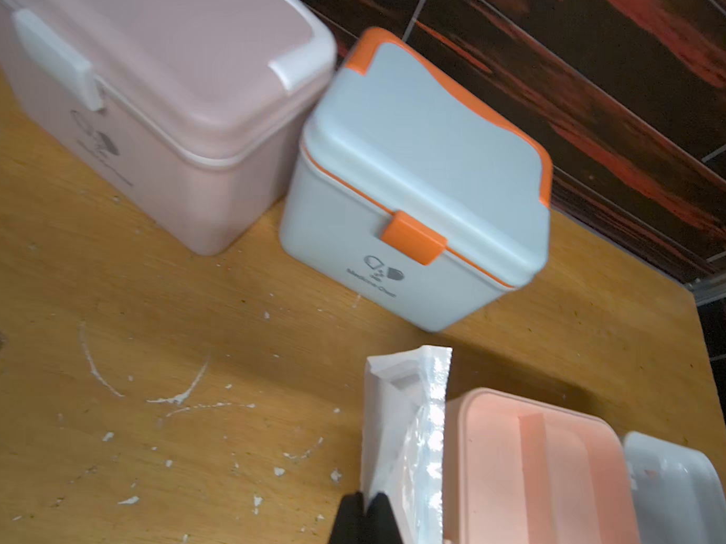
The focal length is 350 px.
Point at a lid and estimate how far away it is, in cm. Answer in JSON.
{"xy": [403, 134], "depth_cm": 25.9}
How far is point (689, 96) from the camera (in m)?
0.449
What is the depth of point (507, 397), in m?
0.253
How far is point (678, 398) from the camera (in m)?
0.554
